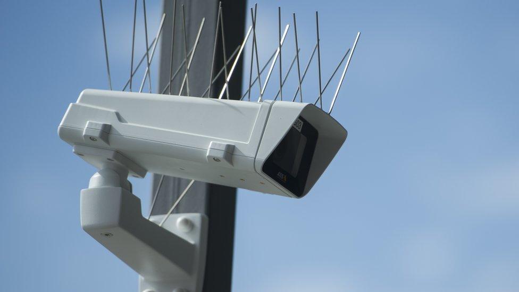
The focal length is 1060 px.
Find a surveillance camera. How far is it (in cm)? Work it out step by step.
Position in the image: (204, 138)
Edge pixels: (60, 125), (336, 151)
Apparent size = sqrt((336 - 60)^2 + (151 - 125)^2) = 277 px
Physical size: about 33.7 cm
Distance = focal length * physical size / apparent size = 1060 * 33.7 / 277 = 129.0 cm
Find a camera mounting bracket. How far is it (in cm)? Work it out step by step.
Position in the image: (143, 235)
Edge pixels: (82, 153), (202, 282)
Apparent size = sqrt((202 - 82)^2 + (282 - 153)^2) = 176 px
Physical size: about 23.4 cm
Distance = focal length * physical size / apparent size = 1060 * 23.4 / 176 = 140.9 cm
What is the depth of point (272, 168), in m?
1.236
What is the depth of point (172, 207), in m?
1.558
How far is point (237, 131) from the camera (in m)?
1.246
